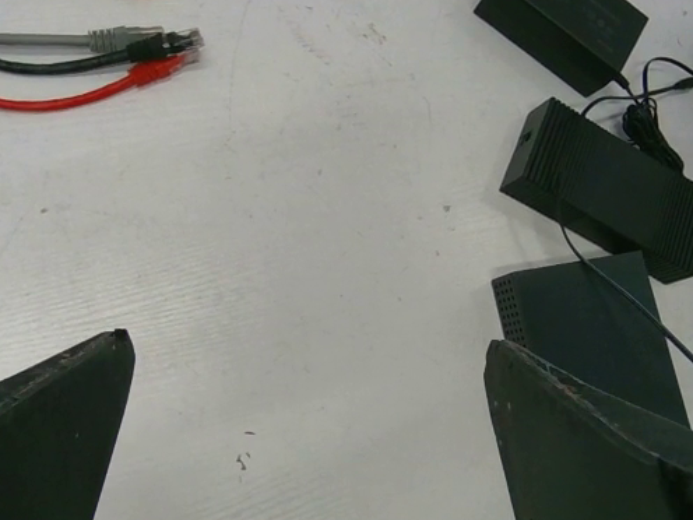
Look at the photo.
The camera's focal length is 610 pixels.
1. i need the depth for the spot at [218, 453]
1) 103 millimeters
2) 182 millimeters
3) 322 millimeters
3
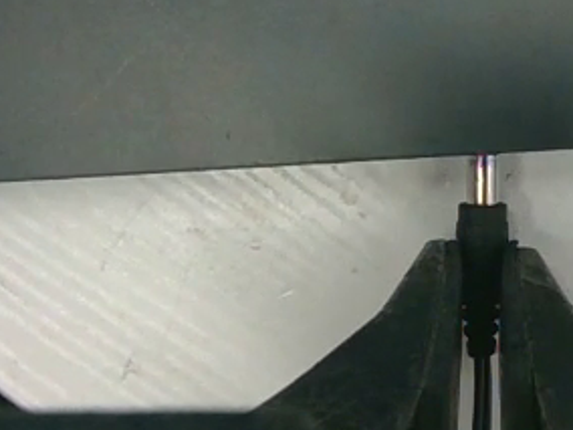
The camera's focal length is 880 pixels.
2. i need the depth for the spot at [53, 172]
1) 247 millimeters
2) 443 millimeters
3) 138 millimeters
3
